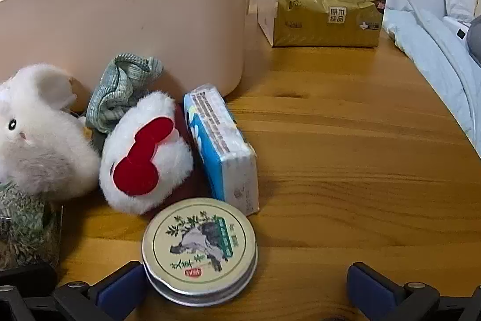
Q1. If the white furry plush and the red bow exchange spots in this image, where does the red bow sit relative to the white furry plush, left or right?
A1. left

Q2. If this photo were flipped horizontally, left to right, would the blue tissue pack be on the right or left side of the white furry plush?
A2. left

